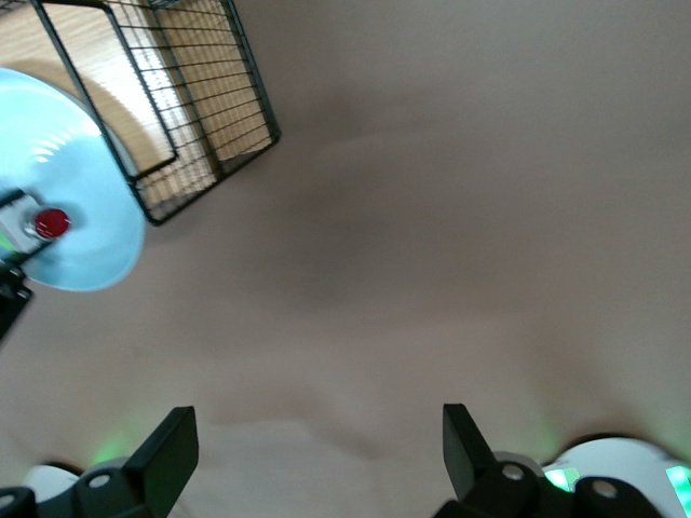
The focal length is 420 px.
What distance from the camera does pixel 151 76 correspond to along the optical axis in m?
0.271

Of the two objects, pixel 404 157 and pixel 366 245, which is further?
pixel 366 245

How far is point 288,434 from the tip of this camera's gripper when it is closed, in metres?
0.586

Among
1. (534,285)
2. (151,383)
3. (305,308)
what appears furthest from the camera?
(151,383)

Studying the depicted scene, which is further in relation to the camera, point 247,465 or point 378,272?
point 247,465

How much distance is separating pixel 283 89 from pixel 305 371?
39.2 cm

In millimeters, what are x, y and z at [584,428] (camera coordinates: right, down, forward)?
(333, 237, 583)

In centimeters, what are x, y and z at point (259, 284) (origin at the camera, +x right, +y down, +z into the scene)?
(-11.8, 3.2, 56.0)

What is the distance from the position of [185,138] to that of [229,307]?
1.089 feet

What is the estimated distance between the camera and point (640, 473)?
545mm

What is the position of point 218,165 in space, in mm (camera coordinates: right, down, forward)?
(-103, -76, 332)

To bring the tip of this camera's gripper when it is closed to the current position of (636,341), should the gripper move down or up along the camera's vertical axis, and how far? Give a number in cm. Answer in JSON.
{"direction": "down", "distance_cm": 3.9}

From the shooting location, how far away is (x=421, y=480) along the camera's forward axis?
0.693 m

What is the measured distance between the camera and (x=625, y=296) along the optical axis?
1.569ft

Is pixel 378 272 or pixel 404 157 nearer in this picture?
pixel 404 157

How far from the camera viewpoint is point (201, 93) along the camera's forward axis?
32.4cm

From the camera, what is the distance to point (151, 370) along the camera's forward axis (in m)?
0.678

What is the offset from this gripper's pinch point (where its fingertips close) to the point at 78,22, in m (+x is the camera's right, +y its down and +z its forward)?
(-0.175, -0.224, 0.122)

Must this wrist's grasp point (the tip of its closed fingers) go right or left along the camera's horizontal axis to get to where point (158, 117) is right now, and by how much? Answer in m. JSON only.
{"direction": "left", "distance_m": 0.110}

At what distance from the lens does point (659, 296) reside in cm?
47.1

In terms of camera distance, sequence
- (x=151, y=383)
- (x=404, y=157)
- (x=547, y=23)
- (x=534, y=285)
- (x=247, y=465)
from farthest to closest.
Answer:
(x=247, y=465)
(x=151, y=383)
(x=534, y=285)
(x=404, y=157)
(x=547, y=23)

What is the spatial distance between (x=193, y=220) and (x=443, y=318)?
1.123 ft

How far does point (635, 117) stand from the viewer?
39.1cm

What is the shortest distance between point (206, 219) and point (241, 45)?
0.695ft

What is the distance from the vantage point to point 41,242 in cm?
41.2

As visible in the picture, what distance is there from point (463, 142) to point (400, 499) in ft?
2.021

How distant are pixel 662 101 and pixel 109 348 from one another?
790 mm
